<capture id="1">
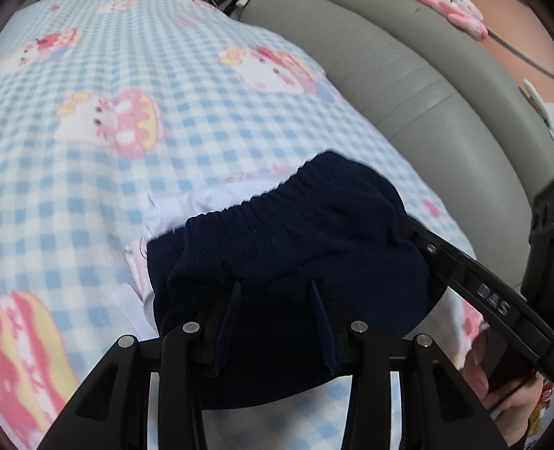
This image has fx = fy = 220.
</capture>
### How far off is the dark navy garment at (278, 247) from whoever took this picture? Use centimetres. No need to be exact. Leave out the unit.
12

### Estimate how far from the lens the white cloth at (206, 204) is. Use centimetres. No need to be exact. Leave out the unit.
17

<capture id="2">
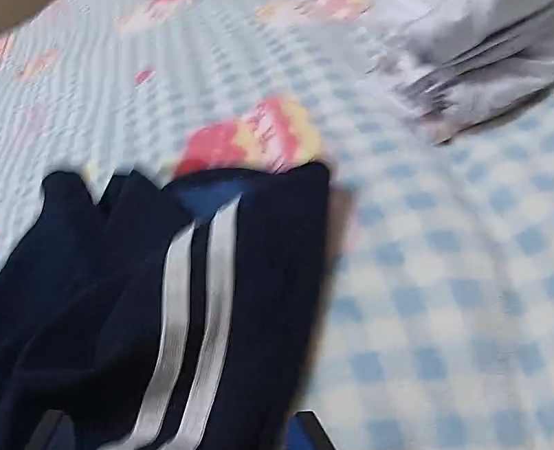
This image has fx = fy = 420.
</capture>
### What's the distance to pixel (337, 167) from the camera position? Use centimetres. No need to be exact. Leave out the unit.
26

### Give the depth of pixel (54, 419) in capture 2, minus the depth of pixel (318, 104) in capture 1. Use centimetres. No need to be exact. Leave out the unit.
-25

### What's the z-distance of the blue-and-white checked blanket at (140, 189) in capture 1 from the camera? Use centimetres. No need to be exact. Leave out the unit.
16

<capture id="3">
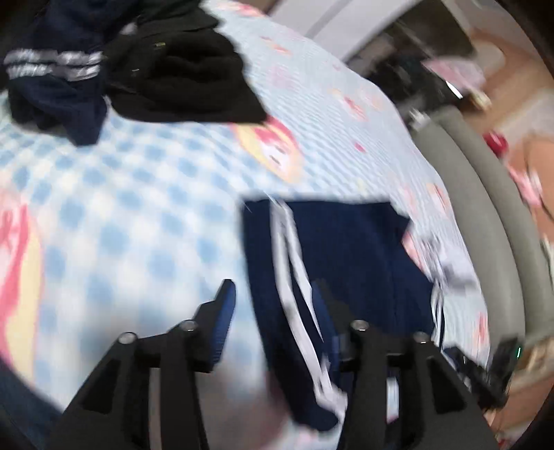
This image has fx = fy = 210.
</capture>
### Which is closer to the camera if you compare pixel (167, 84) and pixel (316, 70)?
pixel (167, 84)

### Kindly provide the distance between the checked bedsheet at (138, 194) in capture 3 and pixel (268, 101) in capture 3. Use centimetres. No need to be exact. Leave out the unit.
29

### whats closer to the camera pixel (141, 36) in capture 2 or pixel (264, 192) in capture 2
pixel (264, 192) in capture 2

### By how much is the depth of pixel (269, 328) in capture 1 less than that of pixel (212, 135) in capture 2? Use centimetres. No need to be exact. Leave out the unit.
24

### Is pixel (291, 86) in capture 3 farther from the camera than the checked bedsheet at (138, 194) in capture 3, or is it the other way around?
pixel (291, 86) in capture 3

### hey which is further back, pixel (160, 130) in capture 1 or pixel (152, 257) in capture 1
pixel (160, 130) in capture 1

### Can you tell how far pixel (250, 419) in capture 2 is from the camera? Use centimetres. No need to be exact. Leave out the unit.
16

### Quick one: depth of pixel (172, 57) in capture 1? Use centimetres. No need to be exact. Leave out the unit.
26

